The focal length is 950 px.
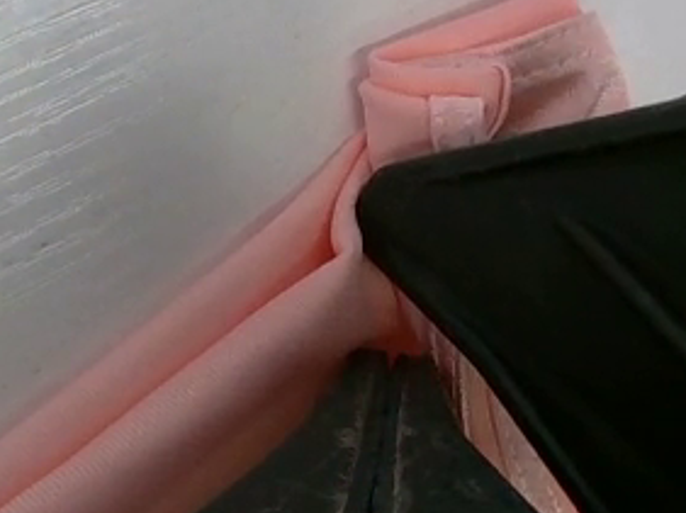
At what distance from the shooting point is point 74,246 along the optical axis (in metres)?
0.123

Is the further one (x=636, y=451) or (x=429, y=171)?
(x=429, y=171)

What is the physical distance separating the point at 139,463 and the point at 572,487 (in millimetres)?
55

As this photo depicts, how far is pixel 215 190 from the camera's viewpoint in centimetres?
13.3

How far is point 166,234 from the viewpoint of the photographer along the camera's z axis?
12.9 centimetres

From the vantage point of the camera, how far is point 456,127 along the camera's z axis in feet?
0.448

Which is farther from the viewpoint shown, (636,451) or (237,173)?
(237,173)

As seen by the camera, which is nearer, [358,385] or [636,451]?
[636,451]

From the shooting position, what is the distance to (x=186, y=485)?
5.11 inches

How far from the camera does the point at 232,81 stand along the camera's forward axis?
0.131m

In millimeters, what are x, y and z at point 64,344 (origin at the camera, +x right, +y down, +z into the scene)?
(-35, 11, 124)

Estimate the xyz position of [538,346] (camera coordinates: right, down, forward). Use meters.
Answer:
(0.024, 0.011, 0.117)

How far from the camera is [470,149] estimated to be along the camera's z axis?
4.79 inches

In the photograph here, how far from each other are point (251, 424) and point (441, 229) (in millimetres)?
38

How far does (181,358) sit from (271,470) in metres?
0.037

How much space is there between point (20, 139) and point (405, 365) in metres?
0.058

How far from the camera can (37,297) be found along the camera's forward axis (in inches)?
4.77

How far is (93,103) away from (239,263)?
1.16 inches

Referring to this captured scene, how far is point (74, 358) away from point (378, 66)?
0.194ft

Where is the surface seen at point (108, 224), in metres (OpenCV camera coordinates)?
(-0.030, -0.004, 0.125)

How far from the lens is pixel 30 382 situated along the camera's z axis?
123 millimetres
